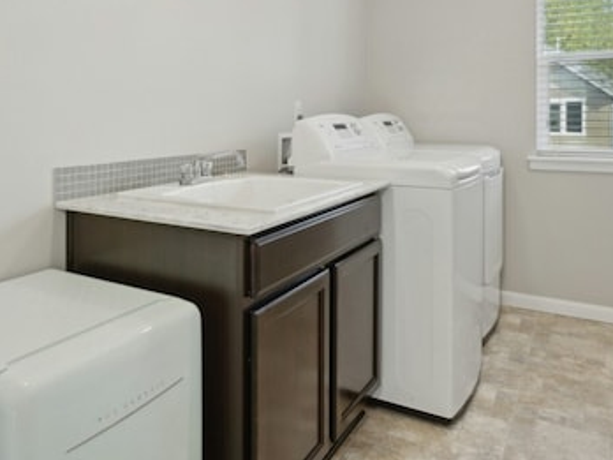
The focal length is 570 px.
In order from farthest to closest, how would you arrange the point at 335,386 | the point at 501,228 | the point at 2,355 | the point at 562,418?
the point at 501,228, the point at 562,418, the point at 335,386, the point at 2,355

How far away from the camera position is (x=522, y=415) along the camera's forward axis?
240cm

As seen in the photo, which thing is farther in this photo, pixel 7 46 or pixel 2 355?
pixel 7 46

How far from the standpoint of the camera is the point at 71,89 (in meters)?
1.71

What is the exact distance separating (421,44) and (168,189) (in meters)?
2.45

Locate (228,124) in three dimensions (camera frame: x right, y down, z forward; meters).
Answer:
(-0.35, -0.47, 2.48)

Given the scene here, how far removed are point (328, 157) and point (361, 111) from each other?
5.11 ft

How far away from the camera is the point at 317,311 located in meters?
1.79

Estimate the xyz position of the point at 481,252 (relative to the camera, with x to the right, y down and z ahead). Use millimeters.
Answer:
(794, 97, 2685)

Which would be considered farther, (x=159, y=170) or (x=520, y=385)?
(x=520, y=385)

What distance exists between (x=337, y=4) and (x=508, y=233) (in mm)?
1785

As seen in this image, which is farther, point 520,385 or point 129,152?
point 520,385

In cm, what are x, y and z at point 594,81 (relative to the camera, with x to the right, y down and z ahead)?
(168, -88, 341)

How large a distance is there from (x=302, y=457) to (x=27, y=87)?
4.44ft

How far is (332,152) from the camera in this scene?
248 cm

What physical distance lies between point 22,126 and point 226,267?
0.74 metres

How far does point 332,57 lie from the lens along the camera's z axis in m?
3.41

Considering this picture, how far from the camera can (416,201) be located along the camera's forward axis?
2248mm

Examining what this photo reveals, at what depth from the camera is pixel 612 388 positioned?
265cm

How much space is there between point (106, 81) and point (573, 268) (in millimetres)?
2927

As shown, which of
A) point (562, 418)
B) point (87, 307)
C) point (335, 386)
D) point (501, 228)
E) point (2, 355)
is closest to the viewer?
point (2, 355)

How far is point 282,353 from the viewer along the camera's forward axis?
160 cm

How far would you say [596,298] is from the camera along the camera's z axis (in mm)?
3530
